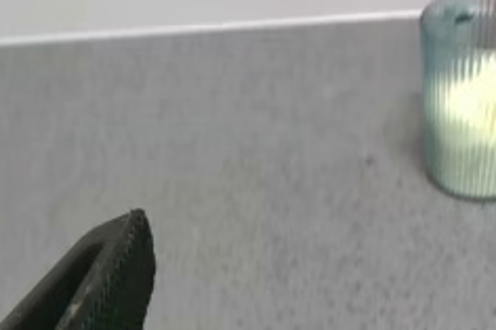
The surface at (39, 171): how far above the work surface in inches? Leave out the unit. 0.0
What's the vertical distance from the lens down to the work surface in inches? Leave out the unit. 11.0
